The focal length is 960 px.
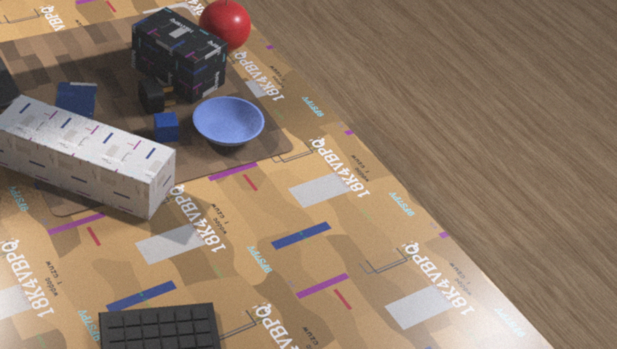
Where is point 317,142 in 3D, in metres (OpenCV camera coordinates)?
(0.013, -0.046, 1.356)

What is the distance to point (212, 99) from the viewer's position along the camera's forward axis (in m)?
1.351

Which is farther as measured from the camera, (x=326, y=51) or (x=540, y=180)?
(x=326, y=51)

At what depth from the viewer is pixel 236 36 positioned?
1.436m

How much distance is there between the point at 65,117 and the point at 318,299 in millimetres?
400

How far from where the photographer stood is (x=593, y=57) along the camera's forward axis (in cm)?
283.5

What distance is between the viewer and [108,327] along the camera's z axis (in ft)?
3.487

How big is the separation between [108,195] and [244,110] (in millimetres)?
254

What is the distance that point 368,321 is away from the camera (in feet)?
3.721

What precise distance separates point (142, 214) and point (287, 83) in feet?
1.164

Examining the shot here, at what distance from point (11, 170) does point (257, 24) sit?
1.576 metres

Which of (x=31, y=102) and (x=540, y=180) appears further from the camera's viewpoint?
(x=540, y=180)

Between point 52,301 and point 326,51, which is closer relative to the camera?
point 52,301

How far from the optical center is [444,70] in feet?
8.830

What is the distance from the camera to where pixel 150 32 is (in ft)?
4.471

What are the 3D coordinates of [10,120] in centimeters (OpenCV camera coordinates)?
(-37.6, -6.8, 120.9)

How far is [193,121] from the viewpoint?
1.351m

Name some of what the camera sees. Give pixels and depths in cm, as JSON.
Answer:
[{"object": "box", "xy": [179, 54], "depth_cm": 133.6}, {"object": "block", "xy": [166, 127], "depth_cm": 129.3}, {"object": "plug", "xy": [153, 95], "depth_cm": 132.6}]
